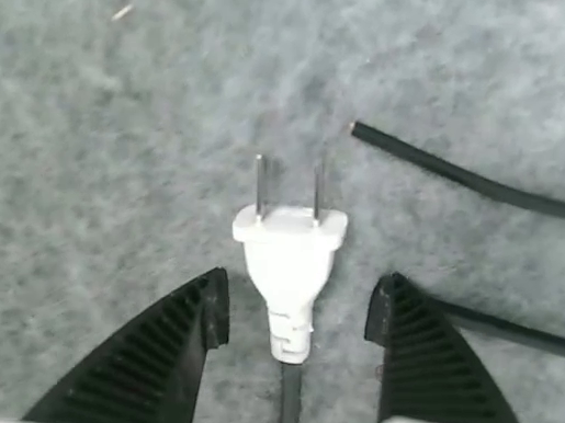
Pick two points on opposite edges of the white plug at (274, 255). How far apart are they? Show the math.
True size ≈ 2.1 cm
Edge pixels: (245, 247), (329, 272)
Size in the image = √((329 − 245)² + (272 − 247)²) = 88 px
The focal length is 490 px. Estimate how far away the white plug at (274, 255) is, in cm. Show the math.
Distance = focal length × true size ÷ size in the image = 490 × 2.1 ÷ 88 = 11.7 cm
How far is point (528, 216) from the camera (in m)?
0.113
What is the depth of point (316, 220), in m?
0.116
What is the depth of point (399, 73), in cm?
10.3
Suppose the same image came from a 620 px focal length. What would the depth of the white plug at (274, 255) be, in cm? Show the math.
Distance = focal length × true size ÷ size in the image = 620 × 2.1 ÷ 88 = 14.8 cm
